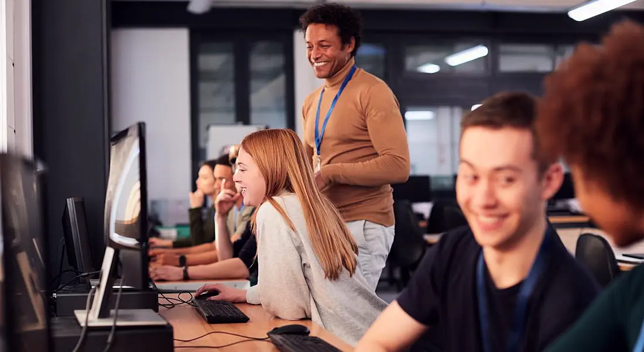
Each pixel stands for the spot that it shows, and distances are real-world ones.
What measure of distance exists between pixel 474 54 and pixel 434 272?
790 centimetres

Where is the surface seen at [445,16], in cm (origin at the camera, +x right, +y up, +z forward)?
(149, 192, 866)

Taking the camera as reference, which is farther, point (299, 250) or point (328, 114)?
point (328, 114)

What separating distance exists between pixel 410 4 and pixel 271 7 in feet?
5.22

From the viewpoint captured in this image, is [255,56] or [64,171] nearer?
[64,171]

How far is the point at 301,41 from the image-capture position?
8.34m

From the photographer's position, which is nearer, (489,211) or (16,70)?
(489,211)

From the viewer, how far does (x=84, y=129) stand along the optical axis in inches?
114

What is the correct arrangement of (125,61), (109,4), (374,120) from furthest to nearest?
(125,61)
(109,4)
(374,120)

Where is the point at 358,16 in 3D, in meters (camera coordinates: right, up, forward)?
(0.14, 0.62, 2.79)

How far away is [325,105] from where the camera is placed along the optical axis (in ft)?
9.00

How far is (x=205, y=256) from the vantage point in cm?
362

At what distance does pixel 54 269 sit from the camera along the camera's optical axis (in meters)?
2.82

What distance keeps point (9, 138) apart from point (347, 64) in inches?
49.3

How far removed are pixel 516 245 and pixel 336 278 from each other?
94cm

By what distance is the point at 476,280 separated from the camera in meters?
1.23

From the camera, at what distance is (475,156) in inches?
44.6

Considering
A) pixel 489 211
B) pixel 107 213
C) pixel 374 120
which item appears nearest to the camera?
pixel 489 211

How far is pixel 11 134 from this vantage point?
8.51ft

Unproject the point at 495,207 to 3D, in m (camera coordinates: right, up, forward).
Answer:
(0.27, -0.05, 1.10)

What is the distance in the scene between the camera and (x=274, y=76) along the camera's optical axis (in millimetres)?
8414

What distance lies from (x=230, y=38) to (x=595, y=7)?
394 centimetres

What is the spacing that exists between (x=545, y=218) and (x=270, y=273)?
1.02 metres
